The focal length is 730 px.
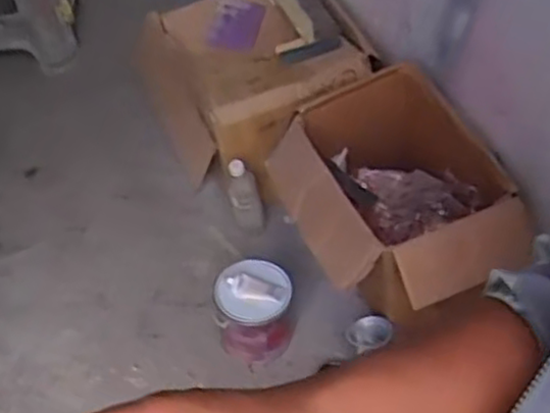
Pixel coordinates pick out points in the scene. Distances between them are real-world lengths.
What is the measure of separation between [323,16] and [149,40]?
1.423ft

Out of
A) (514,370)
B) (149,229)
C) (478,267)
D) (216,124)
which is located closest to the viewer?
(514,370)

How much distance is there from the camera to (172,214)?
6.155 feet

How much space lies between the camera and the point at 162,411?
1.043 feet

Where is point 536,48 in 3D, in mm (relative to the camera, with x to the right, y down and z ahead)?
(448, -266, 1329)

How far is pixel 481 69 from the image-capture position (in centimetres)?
142.2

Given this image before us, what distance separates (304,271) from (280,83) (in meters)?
0.421

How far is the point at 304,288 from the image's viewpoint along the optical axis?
5.104 ft

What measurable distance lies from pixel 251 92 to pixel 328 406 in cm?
133.8

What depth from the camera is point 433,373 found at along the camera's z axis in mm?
371

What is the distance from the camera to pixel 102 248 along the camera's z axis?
1783 millimetres

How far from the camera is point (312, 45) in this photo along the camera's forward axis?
1.778 metres

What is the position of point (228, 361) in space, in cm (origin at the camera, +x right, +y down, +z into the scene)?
(-10.0, 32.9, 152.6)

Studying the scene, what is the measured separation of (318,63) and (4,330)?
936 mm

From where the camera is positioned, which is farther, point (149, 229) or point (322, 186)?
point (149, 229)

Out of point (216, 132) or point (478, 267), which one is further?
point (216, 132)

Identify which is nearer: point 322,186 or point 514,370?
point 514,370

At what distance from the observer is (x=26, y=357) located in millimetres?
1538

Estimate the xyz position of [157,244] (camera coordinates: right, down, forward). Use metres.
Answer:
(-0.293, 0.096, 1.825)

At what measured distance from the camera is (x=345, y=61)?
68.66 inches

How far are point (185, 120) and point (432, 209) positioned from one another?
25.21 inches

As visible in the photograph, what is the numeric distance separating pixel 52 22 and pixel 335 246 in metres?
1.403

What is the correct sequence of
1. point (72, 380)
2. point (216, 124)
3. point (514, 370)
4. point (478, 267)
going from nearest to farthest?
point (514, 370) → point (478, 267) → point (72, 380) → point (216, 124)
